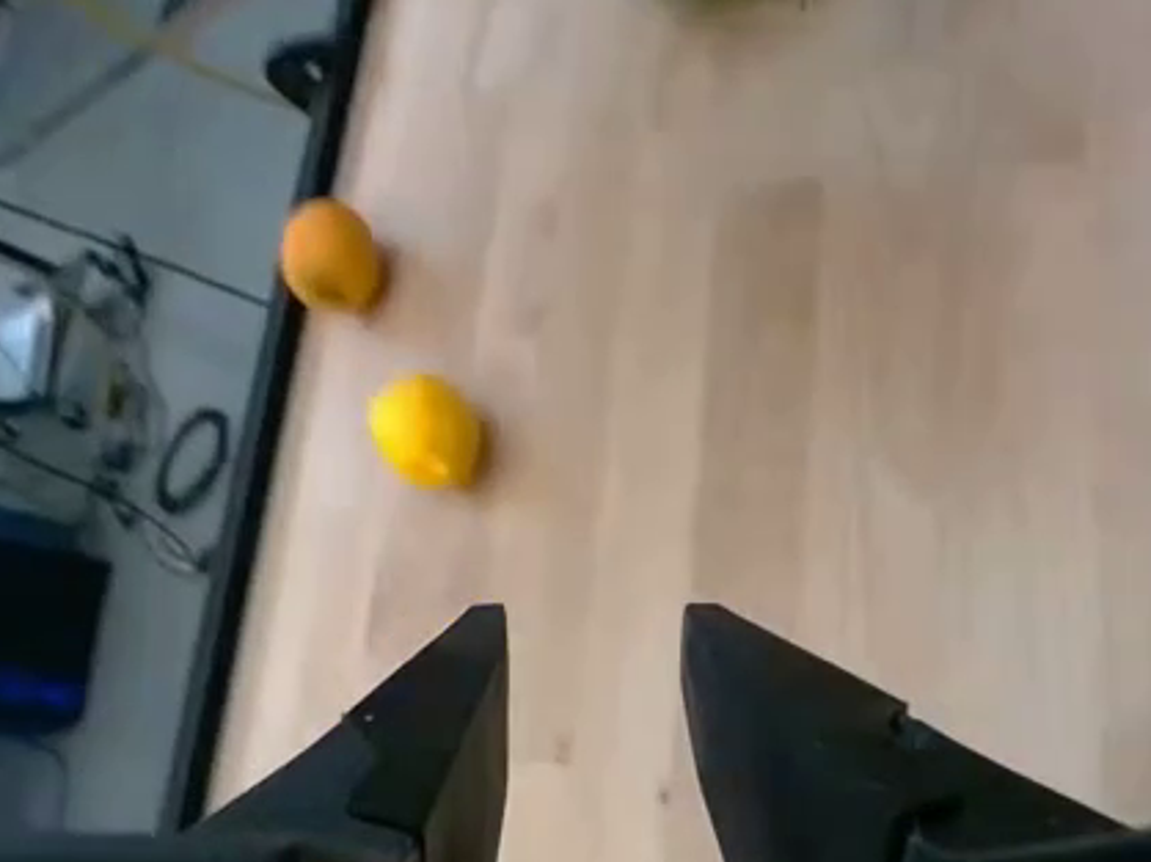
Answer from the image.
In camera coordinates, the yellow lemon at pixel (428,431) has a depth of 16.7 in.
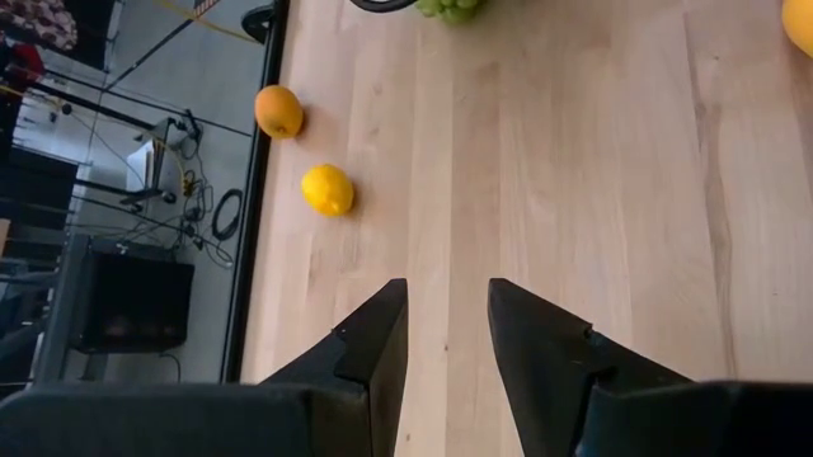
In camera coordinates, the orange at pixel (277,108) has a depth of 19.9 in.
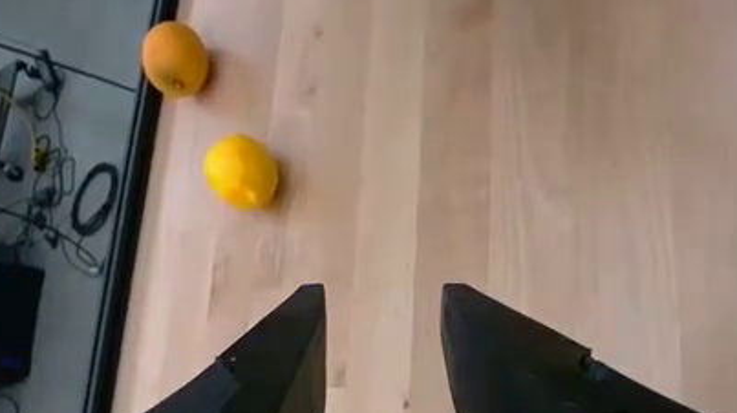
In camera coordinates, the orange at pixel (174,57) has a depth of 20.4 in.
